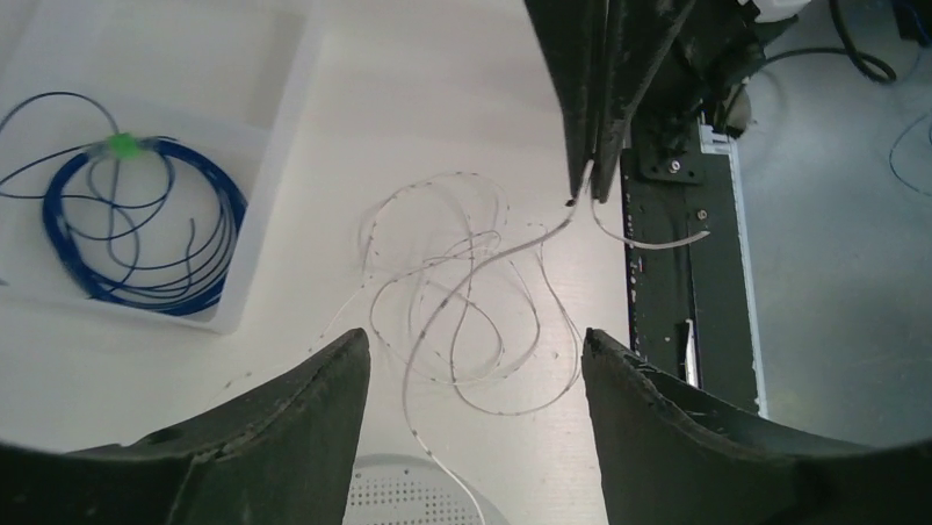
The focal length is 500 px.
In a y-up frame laid over the photo, is the y component of the offset vector from the black base rail at (683, 267) toward the spool at (416, 512) positive or negative?
1) positive 2) negative
Answer: 2)
Suppose a leash fixed at the camera lets a toy go as far as the black base rail at (683, 267) at most. Could the toy get to the spool at (416, 512)?
1) yes 2) no
Answer: 1)
Suppose the spool at (416, 512) stays put and the black base rail at (683, 267) is blown toward it. Would the black base rail at (683, 267) drift to the right in the photo?
1) yes 2) no
Answer: 2)
Which direction, right or left from the camera's perspective, does the black base rail at (683, 267) travel if someone pushes it directly away from the spool at (416, 512)?
1) right 2) left
Answer: 1)
To make 'the spool at (416, 512) is ___ the camera than the black base rail at (683, 267)' true, which would you put in the blank, farther from or closer to?
1) closer to 2) farther from
Answer: 1)
